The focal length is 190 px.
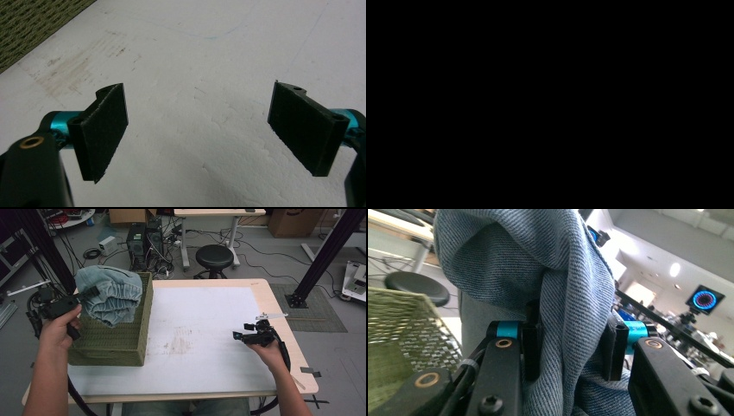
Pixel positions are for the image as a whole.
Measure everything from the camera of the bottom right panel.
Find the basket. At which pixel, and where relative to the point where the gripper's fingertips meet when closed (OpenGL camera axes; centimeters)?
(398,334), offset (-29.7, -3.4, -23.6)

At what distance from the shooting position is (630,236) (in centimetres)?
495.3

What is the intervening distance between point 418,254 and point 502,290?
77.04 inches

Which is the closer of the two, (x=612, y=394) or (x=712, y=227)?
(x=612, y=394)

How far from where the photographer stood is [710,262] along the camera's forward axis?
4.163 m

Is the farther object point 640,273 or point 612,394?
point 640,273

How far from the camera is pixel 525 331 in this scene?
0.082m

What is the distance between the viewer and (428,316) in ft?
1.078

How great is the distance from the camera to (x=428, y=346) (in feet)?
1.066

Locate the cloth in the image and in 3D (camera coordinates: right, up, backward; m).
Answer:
(558, 286), at (0.003, 0.011, -0.081)

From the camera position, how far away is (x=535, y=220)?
77 mm

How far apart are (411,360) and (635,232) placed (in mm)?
5519

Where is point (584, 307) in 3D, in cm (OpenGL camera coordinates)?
(1.3, 0.2, -7.2)

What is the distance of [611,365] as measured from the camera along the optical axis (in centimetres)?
8.2

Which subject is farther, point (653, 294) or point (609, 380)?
point (653, 294)

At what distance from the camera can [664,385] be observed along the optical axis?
2.17 inches

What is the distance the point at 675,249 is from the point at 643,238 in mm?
784

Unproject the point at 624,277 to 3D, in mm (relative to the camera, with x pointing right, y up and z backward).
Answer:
(2012, 977, -5110)

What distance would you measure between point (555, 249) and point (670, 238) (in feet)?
18.191

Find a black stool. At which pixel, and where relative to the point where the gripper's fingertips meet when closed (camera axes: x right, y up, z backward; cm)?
(417, 286), offset (-74.1, 14.7, -90.4)
